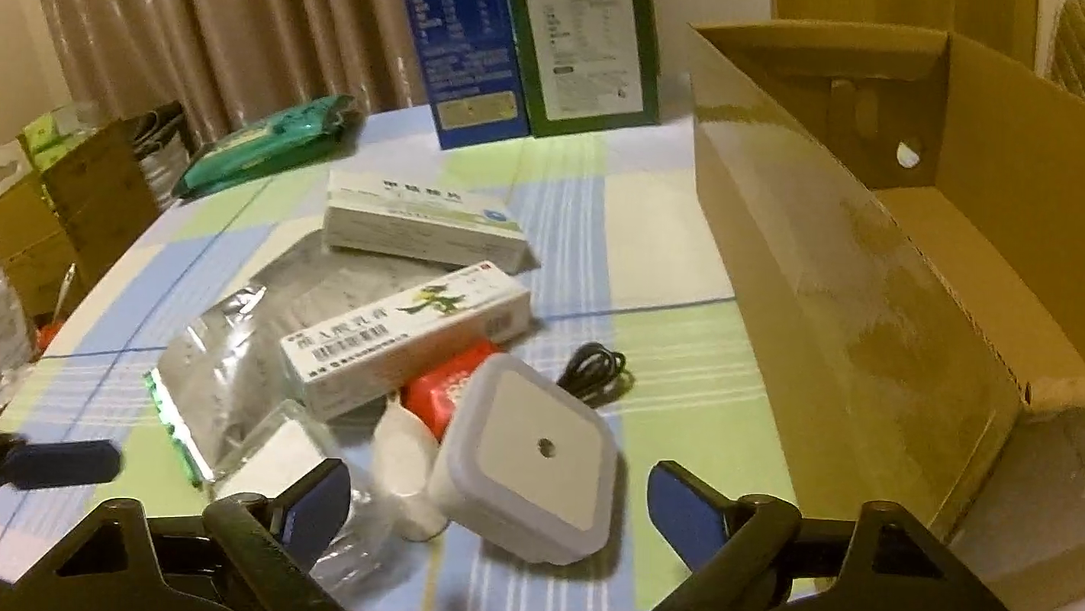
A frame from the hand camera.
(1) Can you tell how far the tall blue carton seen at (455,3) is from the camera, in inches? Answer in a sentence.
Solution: Looking through the camera, the tall blue carton seen at (455,3) is about 17.4 inches away.
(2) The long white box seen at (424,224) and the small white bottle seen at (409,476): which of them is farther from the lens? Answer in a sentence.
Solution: Between the long white box seen at (424,224) and the small white bottle seen at (409,476), the one lying at greater depth is the long white box.
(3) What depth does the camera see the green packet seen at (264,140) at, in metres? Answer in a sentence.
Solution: The range from the camera to the green packet seen at (264,140) is 0.563 metres.
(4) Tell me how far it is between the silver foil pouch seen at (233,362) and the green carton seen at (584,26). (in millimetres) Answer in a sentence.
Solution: The Euclidean distance from the silver foil pouch seen at (233,362) to the green carton seen at (584,26) measures 390 millimetres.
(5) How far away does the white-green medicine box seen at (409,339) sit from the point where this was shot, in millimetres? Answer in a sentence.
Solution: Relative to the camera, the white-green medicine box seen at (409,339) sits at a depth of 261 millimetres.
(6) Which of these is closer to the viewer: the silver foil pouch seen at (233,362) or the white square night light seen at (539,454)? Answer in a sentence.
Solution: In the depth comparison of the silver foil pouch seen at (233,362) and the white square night light seen at (539,454), the closer one is the white square night light.
